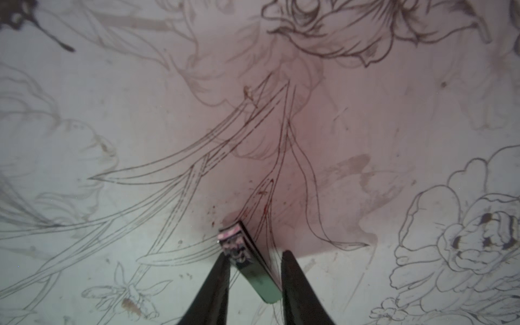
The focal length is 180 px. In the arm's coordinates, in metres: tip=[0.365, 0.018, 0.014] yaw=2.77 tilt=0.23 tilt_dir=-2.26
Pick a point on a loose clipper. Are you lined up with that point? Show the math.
Loose clipper: pixel (253, 271)
Where the gripper would land: (257, 263)
Error right in the image ≈ -0.002 m
Error up in the image ≈ 0.000 m
Image right, in the arm's axes = (cos(yaw), sin(yaw)) = (cos(2.77), sin(2.77)) = (-0.932, 0.363)
Image up, in the arm's axes = (-sin(yaw), cos(yaw)) = (-0.363, -0.932)
Move = error right · image right + error up · image up = -0.002 · (-0.932, 0.363) + 0.000 · (-0.363, -0.932) = (0.002, -0.001) m
New position = tip + move = (0.365, 0.018) + (0.002, -0.001) = (0.367, 0.017) m
Distance to move = √(0.002² + (-0.001)²) = 0.002 m
Lined up (within 0.02 m)? 0.002 < 0.02, so yes
